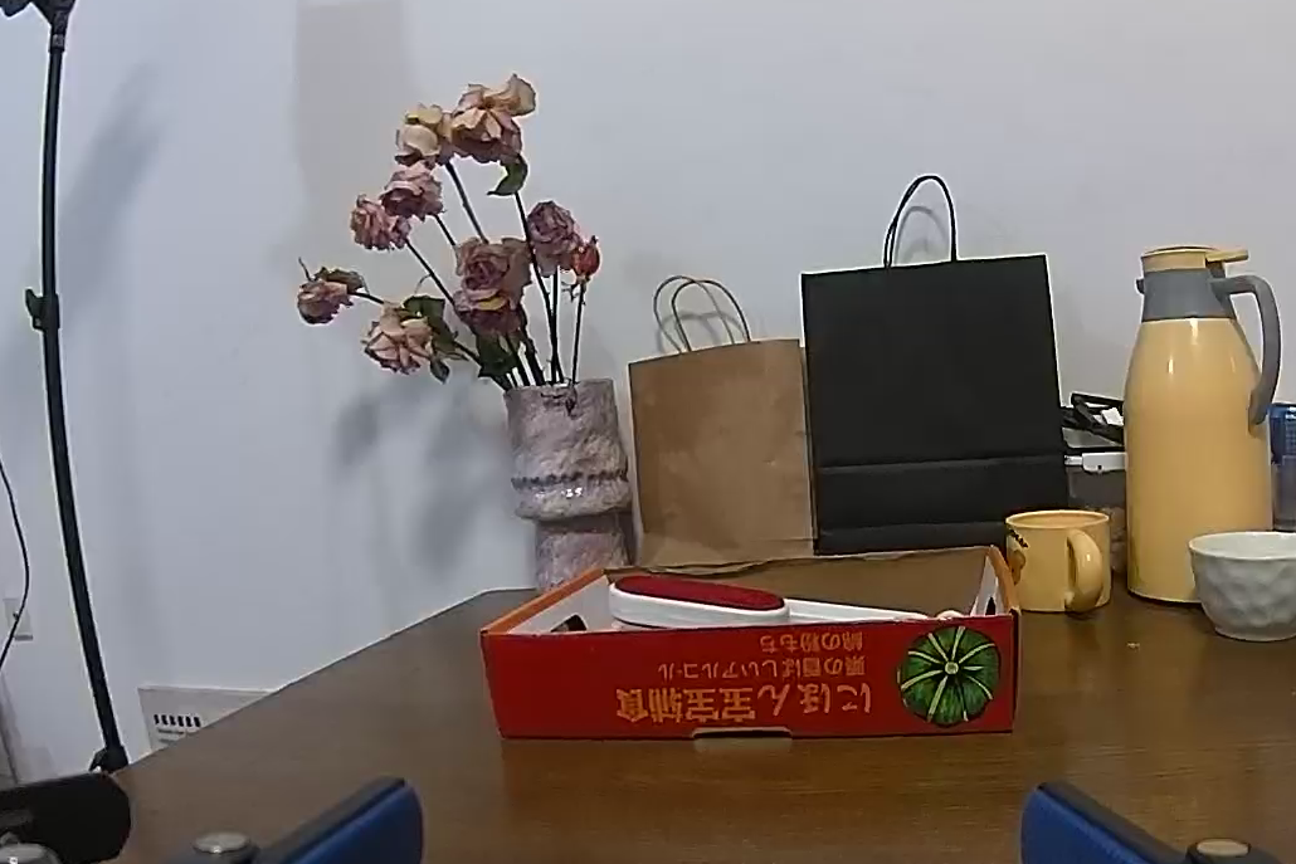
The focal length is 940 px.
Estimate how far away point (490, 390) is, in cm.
113.8
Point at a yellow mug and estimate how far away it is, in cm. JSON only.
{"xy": [1061, 553], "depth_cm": 76.4}
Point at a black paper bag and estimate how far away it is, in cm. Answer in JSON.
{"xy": [935, 429], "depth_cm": 90.5}
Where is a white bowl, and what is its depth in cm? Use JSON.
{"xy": [1257, 576], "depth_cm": 59.9}
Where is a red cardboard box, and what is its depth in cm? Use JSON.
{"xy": [565, 673], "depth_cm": 56.5}
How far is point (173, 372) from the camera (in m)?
1.265
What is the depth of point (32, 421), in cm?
137.9
